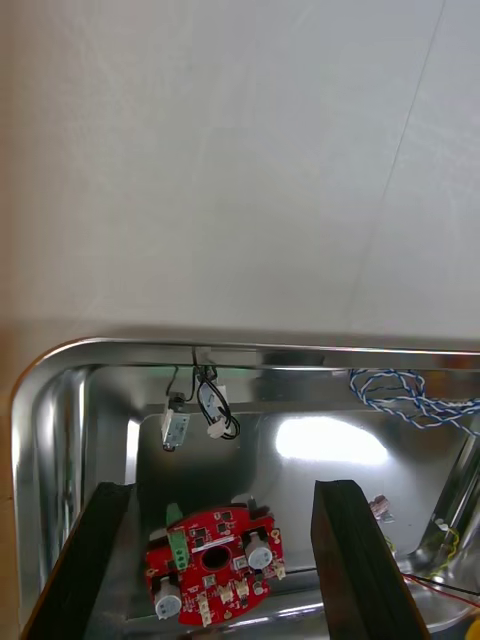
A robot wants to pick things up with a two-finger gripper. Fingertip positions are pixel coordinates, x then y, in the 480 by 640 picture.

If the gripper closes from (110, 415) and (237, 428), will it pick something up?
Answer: No

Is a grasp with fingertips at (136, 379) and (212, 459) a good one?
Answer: Yes

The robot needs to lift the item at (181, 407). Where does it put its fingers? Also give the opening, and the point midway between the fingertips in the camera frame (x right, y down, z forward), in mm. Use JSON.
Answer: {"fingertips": [[139, 420], [200, 431]], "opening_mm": 36, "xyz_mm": [-33, 65, 220]}

